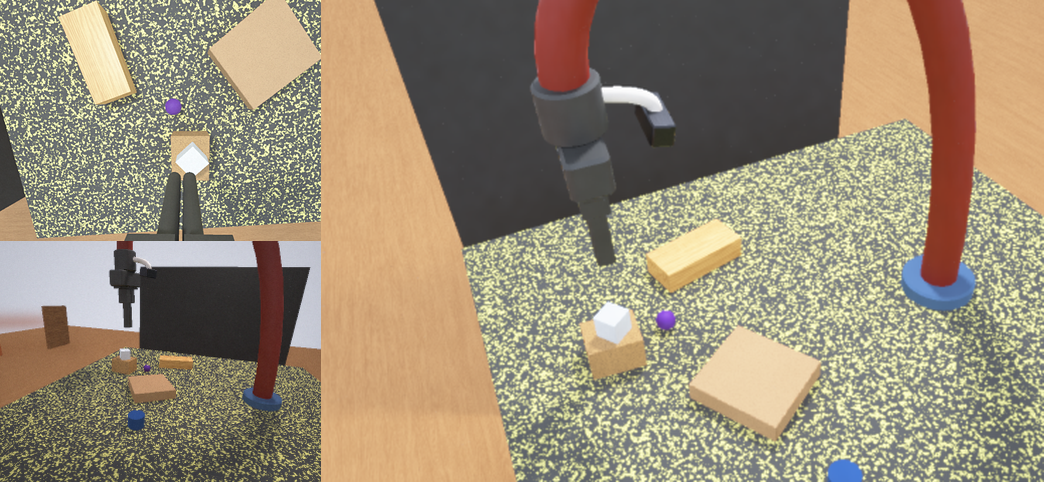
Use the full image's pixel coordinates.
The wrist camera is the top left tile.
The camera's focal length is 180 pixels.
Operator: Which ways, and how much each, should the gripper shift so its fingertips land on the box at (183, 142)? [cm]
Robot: 0.0 right / 0.9 up / 10.5 forward
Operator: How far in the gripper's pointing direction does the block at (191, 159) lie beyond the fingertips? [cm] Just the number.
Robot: 7.5
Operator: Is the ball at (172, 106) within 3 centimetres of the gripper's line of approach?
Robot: nope
